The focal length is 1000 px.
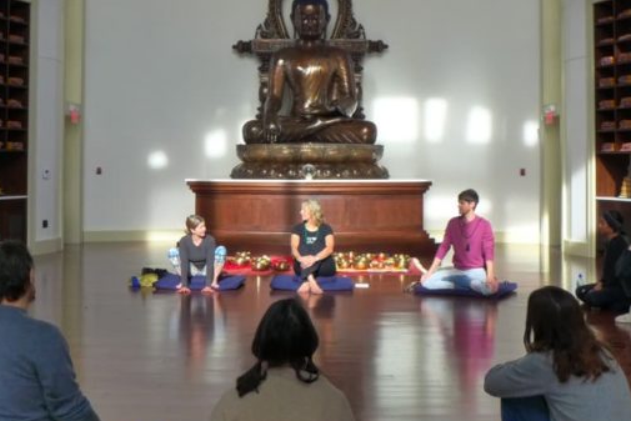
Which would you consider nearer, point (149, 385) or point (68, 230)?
point (149, 385)

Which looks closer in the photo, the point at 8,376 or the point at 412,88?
the point at 8,376

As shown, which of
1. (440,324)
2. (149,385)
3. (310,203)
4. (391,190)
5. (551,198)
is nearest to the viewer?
(149,385)

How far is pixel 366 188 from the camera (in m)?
10.6

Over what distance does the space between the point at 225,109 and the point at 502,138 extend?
12.3 feet

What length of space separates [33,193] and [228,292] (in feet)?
13.8

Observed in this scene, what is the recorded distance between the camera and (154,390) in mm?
4444

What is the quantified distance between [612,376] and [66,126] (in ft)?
35.6

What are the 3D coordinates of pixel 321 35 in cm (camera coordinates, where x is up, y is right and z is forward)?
(229, 8, 1297)

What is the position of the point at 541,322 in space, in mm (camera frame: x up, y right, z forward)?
(-292, 591, 2646)

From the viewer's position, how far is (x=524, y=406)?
2.77 meters

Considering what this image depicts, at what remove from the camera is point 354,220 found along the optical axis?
10578 mm

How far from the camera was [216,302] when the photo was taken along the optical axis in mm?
7294

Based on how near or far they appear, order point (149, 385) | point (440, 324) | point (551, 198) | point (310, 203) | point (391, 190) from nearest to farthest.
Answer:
point (149, 385) < point (440, 324) < point (310, 203) < point (391, 190) < point (551, 198)

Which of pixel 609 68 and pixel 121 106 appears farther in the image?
pixel 121 106

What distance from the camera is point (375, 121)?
13602 mm

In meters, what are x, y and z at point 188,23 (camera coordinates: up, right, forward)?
(2.55, -1.74, 13.50)

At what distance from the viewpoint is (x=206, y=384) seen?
15.0ft

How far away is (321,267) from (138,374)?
367 cm

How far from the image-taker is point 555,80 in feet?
40.9

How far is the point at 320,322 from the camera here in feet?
20.6

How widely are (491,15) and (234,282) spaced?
6.79m

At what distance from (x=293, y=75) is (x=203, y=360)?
25.9 ft
